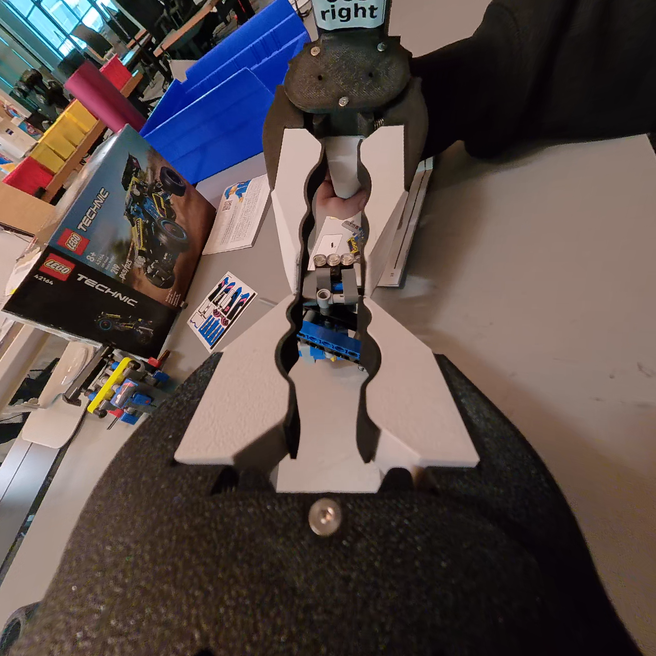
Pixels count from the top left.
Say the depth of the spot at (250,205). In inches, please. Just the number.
15.5
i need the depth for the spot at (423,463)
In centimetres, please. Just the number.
6.3
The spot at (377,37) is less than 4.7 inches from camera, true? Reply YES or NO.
NO
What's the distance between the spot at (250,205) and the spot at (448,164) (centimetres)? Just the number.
26.2
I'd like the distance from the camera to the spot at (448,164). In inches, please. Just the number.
10.3
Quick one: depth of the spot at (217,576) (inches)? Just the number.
1.7
